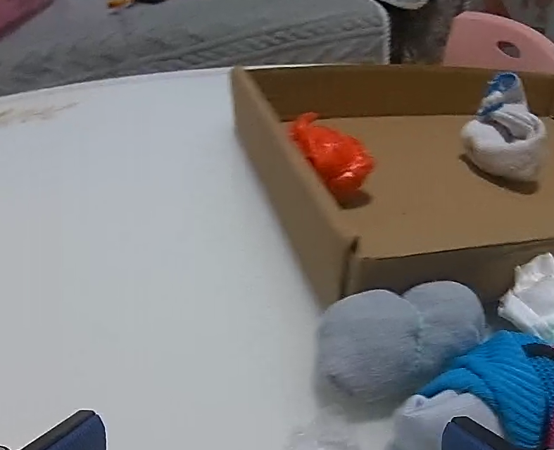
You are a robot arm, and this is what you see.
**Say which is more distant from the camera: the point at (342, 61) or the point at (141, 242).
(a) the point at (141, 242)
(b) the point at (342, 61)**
(b)

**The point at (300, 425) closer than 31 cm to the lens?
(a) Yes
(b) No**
(a)

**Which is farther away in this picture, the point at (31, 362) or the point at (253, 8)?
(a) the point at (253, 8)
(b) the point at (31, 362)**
(a)

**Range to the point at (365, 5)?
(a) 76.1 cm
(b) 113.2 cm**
(b)

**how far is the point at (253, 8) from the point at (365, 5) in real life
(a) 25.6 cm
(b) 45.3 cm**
(a)

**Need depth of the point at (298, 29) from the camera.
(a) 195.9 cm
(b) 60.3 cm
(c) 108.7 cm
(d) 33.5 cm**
(c)

